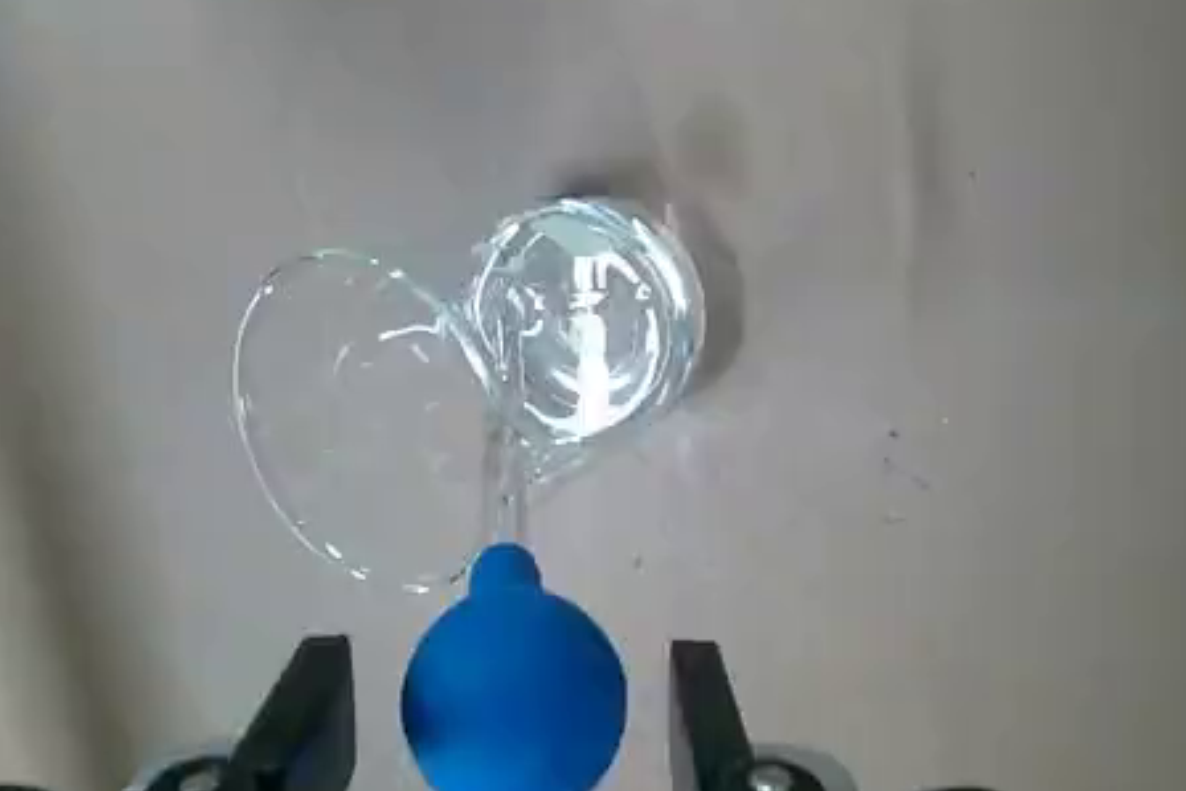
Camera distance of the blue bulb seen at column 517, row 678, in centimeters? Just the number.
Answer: 14.6
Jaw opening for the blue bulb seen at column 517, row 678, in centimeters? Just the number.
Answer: 3.3
